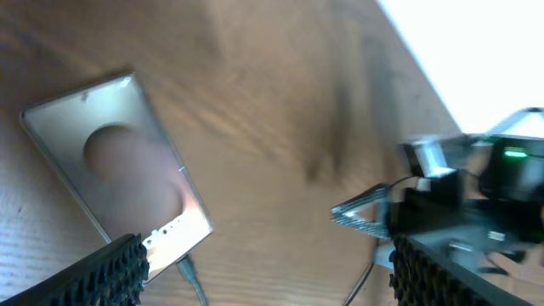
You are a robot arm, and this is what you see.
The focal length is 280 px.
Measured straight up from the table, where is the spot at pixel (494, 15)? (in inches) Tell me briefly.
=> It's 6.0 inches up.
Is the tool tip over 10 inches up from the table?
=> no
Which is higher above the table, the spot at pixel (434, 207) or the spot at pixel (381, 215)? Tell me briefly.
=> It's the spot at pixel (434, 207).
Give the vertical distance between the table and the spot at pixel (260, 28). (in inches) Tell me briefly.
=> Its height is 0.0 inches.
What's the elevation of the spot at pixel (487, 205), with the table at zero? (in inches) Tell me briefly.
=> It's 7.6 inches up.
